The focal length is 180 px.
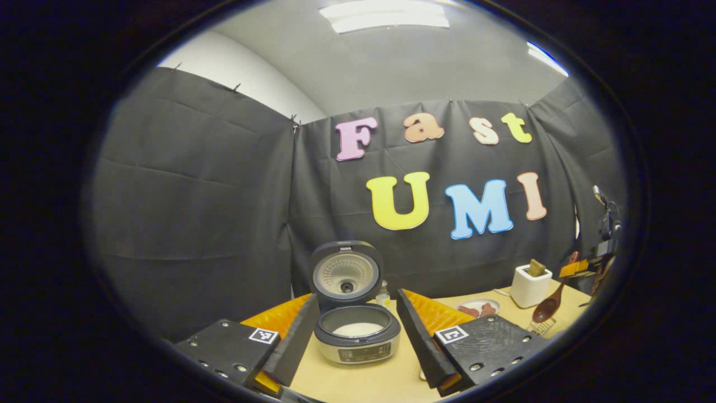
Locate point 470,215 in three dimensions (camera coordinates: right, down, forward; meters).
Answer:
(0.586, 0.065, 0.800)

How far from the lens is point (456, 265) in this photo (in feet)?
2.593

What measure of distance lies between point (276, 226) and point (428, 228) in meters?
0.897

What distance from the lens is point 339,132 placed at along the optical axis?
1.217 m

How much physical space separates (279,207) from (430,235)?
3.065ft

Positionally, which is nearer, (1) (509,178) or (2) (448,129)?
(1) (509,178)

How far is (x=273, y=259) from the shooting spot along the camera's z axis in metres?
0.941

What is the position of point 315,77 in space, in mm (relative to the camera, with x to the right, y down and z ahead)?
(-656, -2217, 2039)

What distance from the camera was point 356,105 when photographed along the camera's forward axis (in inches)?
106.95

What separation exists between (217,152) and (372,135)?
965 mm

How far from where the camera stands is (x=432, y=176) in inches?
35.82

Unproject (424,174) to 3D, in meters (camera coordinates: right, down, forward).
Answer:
(0.362, -0.185, 0.914)

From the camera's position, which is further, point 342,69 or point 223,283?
point 342,69

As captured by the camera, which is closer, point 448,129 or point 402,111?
point 448,129

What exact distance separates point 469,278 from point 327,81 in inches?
124.89

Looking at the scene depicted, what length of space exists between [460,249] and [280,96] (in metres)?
2.707

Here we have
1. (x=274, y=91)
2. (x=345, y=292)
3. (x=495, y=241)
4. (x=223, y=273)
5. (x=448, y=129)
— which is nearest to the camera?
(x=345, y=292)

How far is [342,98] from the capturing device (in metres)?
2.568

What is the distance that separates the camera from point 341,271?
55.4cm

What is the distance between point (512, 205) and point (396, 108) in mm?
1049

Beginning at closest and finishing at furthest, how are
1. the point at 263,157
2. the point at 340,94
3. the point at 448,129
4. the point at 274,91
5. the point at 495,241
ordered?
the point at 495,241 → the point at 448,129 → the point at 263,157 → the point at 274,91 → the point at 340,94

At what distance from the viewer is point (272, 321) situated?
0.087 m

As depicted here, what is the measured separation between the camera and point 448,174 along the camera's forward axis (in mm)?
877
